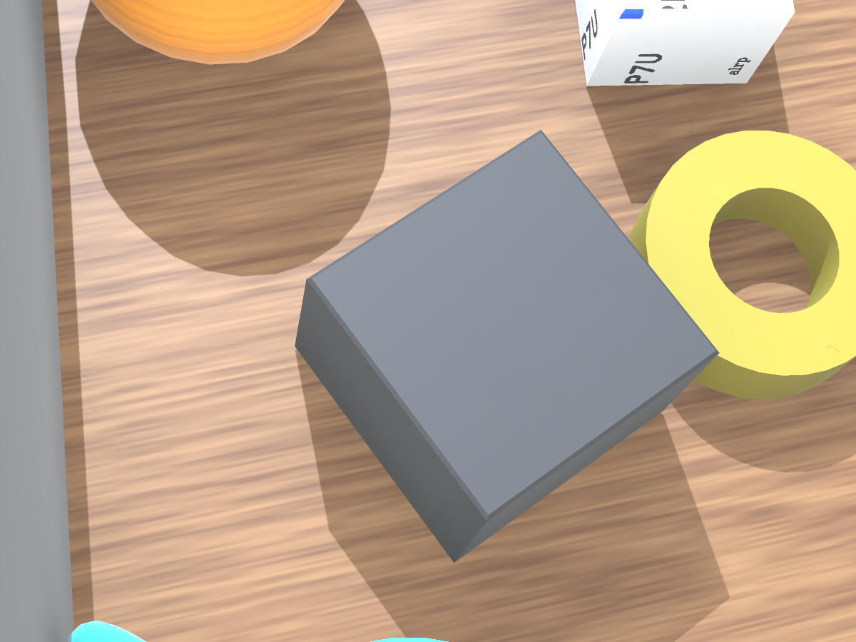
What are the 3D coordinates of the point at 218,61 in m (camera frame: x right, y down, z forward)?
(-0.049, -0.060, 0.369)

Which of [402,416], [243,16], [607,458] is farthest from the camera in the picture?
[607,458]

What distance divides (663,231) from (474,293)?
0.063 meters

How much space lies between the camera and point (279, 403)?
14.45 inches

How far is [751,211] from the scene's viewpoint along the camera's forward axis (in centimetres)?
39.5

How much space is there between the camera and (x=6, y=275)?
0.249 m

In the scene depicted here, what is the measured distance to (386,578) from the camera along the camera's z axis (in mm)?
357

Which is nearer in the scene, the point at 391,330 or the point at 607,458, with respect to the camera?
the point at 391,330

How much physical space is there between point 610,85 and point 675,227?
0.051m

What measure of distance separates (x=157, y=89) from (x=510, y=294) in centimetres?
11.3

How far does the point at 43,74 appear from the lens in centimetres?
37.7

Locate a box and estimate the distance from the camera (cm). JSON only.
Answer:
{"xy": [497, 342], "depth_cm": 33.0}

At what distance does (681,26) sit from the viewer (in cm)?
37.9

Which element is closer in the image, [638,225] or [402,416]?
[402,416]

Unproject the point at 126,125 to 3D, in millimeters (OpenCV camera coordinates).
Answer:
(-73, -47, 385)

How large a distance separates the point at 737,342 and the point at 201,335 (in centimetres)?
12.4

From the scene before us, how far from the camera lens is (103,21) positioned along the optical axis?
394mm

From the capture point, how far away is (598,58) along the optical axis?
1.287 ft
